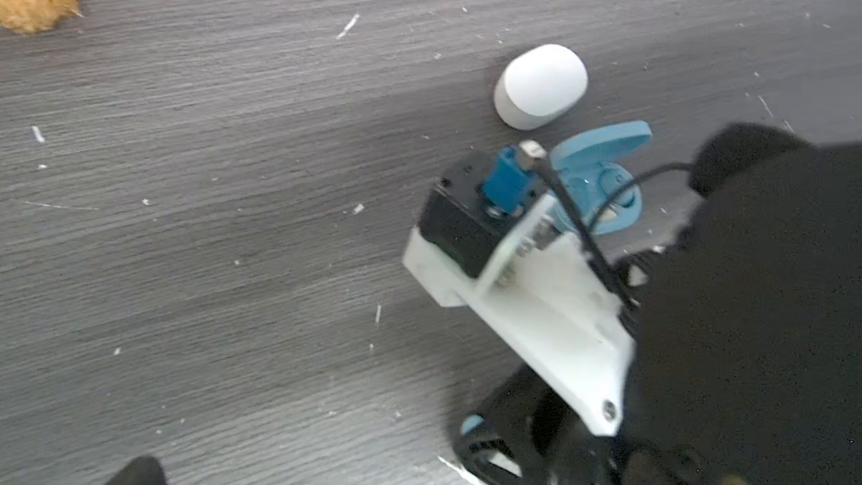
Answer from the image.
Query: Before I do anything, I need to know how wide the closed white case near 539,87 is. No need to be exact.
Result: 0.04 m
Query: what length is the closed white case near 539,87
No need to be exact.
Result: 0.06 m
Query: If you measured straight from the closed white case near 539,87 to the open light blue charging case near 604,179 with a ruler, what would you get? No need to be exact.
Result: 0.07 m
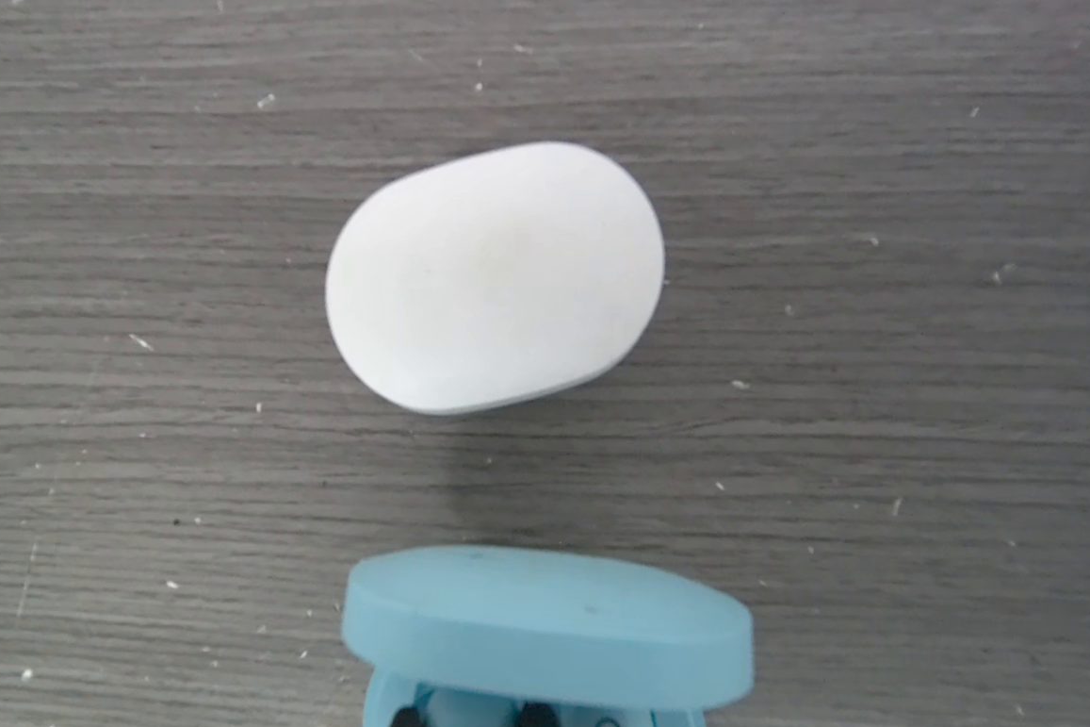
Query: Before I do anything, I need to know how wide the white case near 496,278 is. No need to be exact.
Result: 0.04 m
Query: what length is the white case near 496,278
No need to be exact.
Result: 0.06 m
Query: If you measured straight from the open blue case near 549,622 to the white case near 496,278 with a ruler, what would you get? No need to be exact.
Result: 0.05 m
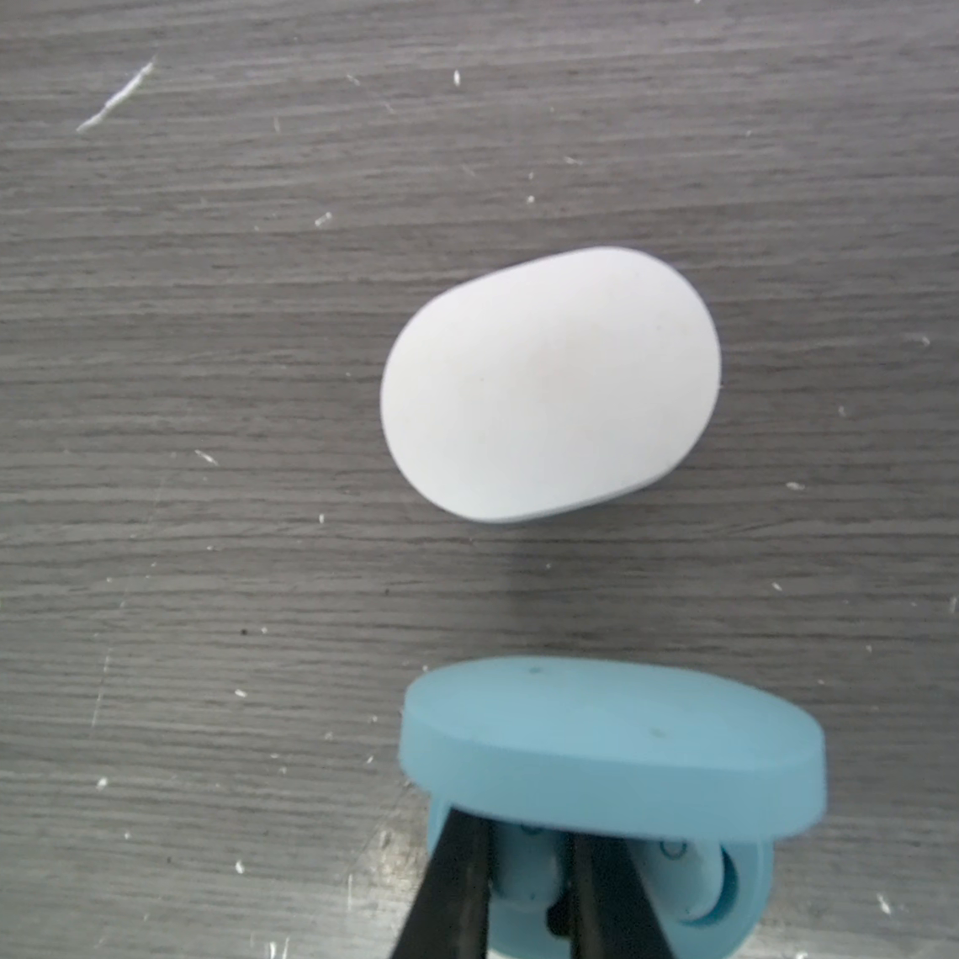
Query: If you measured straight from the white case near 551,382 to the blue earbud near 526,878 with a ruler, what would you get? No need to be exact.
Result: 0.07 m
